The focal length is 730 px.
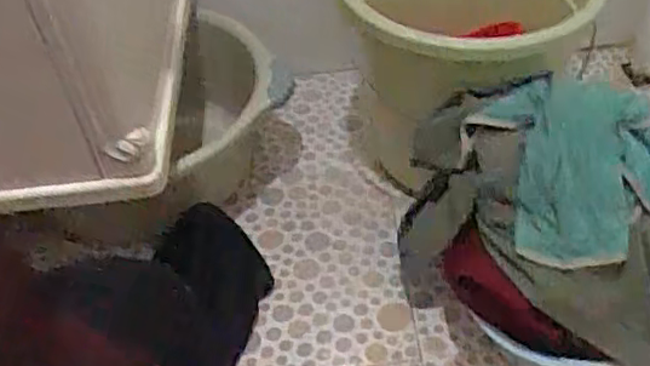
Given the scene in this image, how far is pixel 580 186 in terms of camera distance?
63.4cm

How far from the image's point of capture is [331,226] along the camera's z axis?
37.32 inches

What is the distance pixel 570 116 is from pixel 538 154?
4.8 cm

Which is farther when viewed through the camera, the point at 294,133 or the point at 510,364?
the point at 294,133

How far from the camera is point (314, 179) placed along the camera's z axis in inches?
39.60

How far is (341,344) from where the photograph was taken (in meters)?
0.829

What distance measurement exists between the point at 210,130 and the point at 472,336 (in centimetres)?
47.8

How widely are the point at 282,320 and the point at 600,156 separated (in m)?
0.415

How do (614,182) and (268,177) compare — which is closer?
(614,182)

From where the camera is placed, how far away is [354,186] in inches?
38.92

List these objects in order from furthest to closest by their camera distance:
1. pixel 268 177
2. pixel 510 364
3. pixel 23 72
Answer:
pixel 268 177 > pixel 510 364 > pixel 23 72

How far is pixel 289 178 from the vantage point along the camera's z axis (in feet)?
3.322

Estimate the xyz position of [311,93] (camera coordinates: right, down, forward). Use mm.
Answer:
(-19, -133, 1094)

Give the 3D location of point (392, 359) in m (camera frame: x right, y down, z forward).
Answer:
(0.075, 0.193, 0.812)

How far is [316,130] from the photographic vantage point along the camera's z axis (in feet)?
3.478

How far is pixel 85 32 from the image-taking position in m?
0.616

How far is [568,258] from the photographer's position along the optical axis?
0.635 meters

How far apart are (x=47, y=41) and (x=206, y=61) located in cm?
38.0

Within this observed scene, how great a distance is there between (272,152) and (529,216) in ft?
1.603

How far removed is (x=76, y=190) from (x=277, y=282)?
0.268m

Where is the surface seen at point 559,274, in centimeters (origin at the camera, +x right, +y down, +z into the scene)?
(21.0, 8.2, 64.1)

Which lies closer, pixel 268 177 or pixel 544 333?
pixel 544 333

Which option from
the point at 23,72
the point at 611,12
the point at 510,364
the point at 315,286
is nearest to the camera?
the point at 23,72
